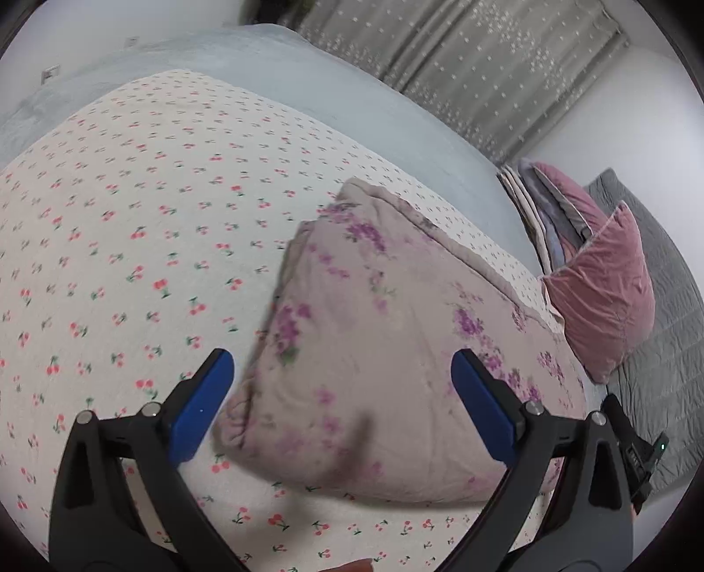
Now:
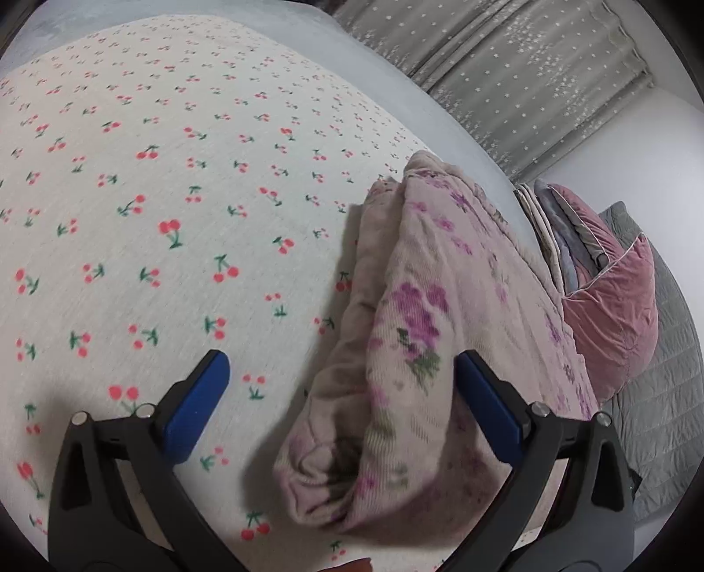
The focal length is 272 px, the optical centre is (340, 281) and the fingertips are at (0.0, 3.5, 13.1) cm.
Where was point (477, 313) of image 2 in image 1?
[347, 318]
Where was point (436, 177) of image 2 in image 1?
[345, 210]
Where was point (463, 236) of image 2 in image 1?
[342, 264]
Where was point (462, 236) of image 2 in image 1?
[340, 264]
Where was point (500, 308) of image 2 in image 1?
[377, 314]
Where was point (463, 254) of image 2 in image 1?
[337, 279]
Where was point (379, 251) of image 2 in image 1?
[290, 281]
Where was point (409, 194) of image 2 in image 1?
[310, 236]
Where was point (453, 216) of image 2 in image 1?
[336, 250]
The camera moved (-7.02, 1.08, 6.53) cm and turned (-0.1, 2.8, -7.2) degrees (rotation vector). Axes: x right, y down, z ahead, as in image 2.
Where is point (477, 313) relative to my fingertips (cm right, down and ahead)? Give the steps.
Match in image 1: (347, 318)
Lens distortion: too large to triangulate
Depth ≈ 12.0 cm
Right of the camera ≈ 6.7 cm
Down from the camera ≈ 1.5 cm
Offset = (right, down, depth) - fingertips = (6.7, 1.5, 12.0) - (0.0, 3.5, 13.1) = (6.7, -2.0, -1.1) cm
Between the fingers? no
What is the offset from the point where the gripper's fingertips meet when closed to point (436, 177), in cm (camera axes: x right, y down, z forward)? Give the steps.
Match in image 1: (345, 210)
Lens distortion: too large to triangulate
Depth ≈ 18.2 cm
Right of the camera ≈ 7.1 cm
Down from the camera ≈ -7.7 cm
Offset = (right, down, depth) - fingertips = (7.1, -7.7, 18.2) - (0.0, 3.5, 13.1) = (7.1, -11.2, 5.1) cm
Between the fingers? no
